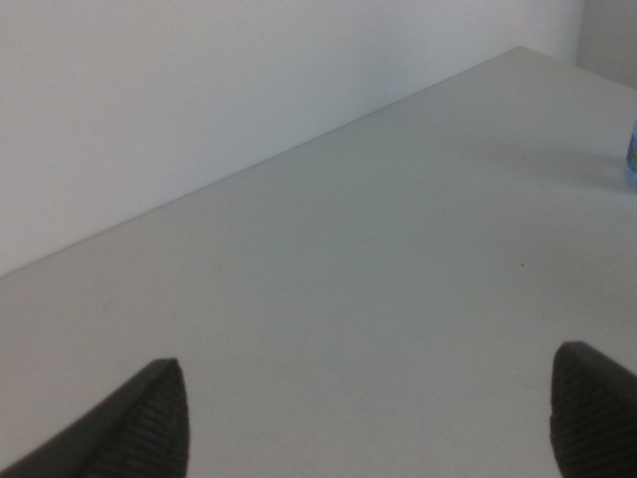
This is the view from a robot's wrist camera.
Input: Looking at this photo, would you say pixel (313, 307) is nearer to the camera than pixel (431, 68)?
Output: yes
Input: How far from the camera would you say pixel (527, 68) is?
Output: Pixel (527, 68) sits about 899 mm away.
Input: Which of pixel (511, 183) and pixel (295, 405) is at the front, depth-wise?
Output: Looks like pixel (295, 405).
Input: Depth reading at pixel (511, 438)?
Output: It's 447 mm away.
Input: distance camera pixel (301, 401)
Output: The depth is 502 mm.
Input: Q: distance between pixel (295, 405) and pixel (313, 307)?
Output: It's about 110 mm.
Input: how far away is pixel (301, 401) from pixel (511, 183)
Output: Looks like 359 mm.
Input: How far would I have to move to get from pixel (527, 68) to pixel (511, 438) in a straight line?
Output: Around 634 mm.
